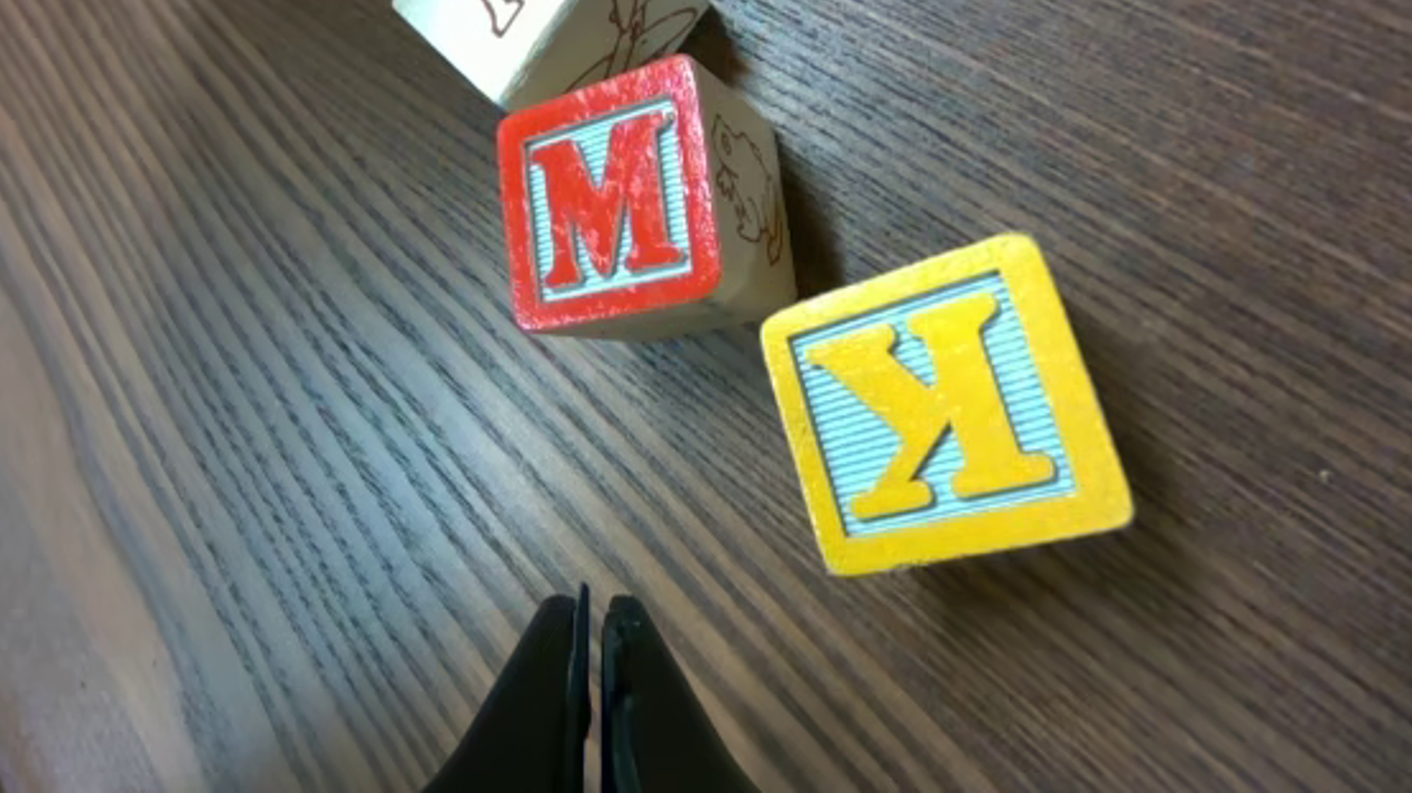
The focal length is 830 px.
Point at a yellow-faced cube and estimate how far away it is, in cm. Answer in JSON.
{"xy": [949, 439], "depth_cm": 8.3}
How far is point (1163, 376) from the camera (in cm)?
9.8
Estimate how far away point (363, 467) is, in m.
0.16
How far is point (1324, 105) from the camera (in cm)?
9.2
